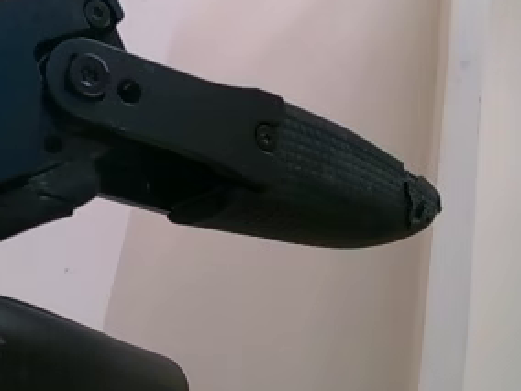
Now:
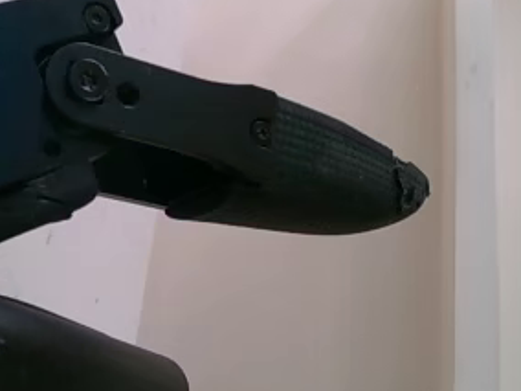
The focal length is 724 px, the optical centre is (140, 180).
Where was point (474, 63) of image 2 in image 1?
[465, 60]
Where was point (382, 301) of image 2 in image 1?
[358, 292]
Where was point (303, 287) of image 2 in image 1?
[282, 273]
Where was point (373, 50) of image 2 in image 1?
[369, 41]
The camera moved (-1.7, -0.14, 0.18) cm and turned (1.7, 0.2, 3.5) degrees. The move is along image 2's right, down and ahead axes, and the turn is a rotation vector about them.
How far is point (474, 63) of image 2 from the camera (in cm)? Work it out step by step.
In image 1: (465, 60)
Lens distortion: small
Without the rotation = (465, 60) rotated by (-1.7, -0.2, -3.5) degrees = (453, 63)
Shift in x = 453 - 474 = -21 px
Pixels from centre = 453 - 140 = 313 px
Depth = (focal length * move right - pixels from centre * move ahead) / shift = (724 * (-1.7) - 313 * 0.18) / (-21) = (-1230.8 - 56.34) / (-21) = -1287.14 / (-21) = 61.3 cm
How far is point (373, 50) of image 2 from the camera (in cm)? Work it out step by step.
In image 1: (369, 41)
Lens distortion: small
Without the rotation = (369, 41) rotated by (-1.7, -0.2, -3.5) degrees = (357, 50)
Shift in x = 357 - 373 = -16 px
Pixels from centre = 357 - 140 = 217 px
Depth = (focal length * move right - pixels from centre * move ahead) / shift = (724 * (-1.7) - 217 * 0.18) / (-16) = (-1230.8 - 39.06) / (-16) = -1269.86 / (-16) = 79.4 cm
